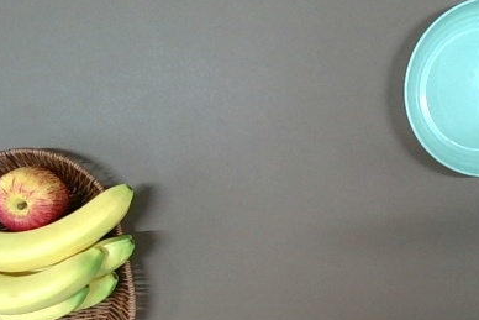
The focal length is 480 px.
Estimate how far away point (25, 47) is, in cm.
54.3
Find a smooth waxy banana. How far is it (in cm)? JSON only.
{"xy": [48, 245], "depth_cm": 49.5}
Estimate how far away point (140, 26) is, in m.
0.541
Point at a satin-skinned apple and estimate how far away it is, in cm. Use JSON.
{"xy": [29, 198], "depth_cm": 50.6}
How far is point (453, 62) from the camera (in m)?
0.546
